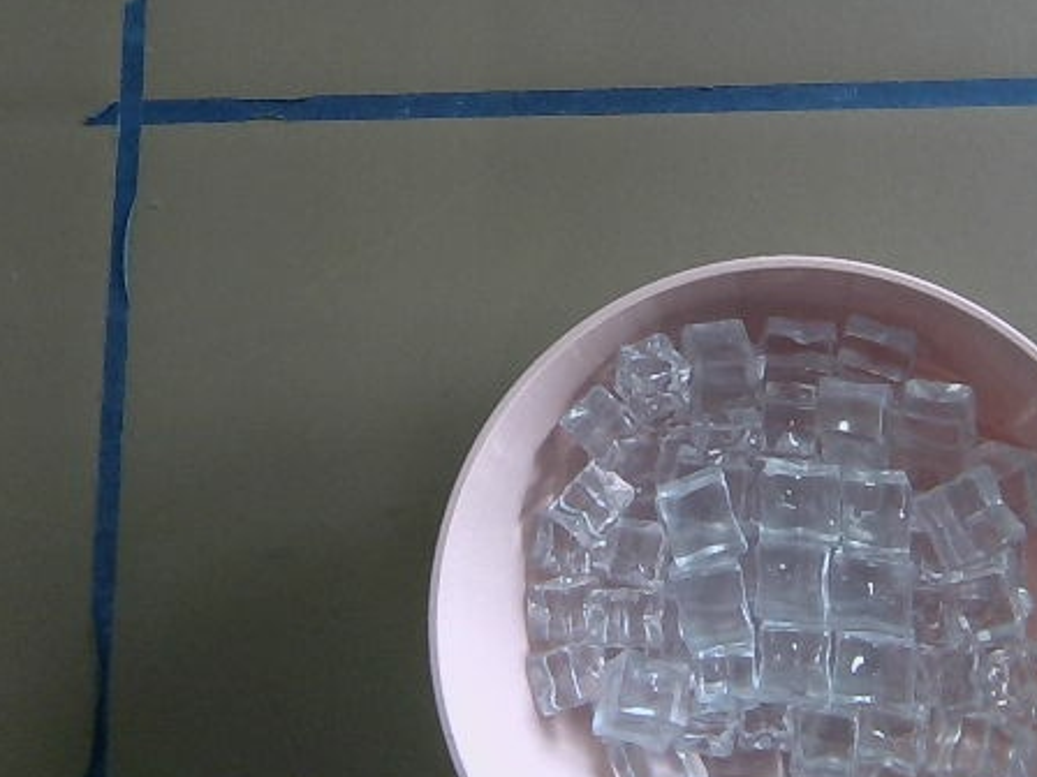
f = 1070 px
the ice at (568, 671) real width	2.2 cm
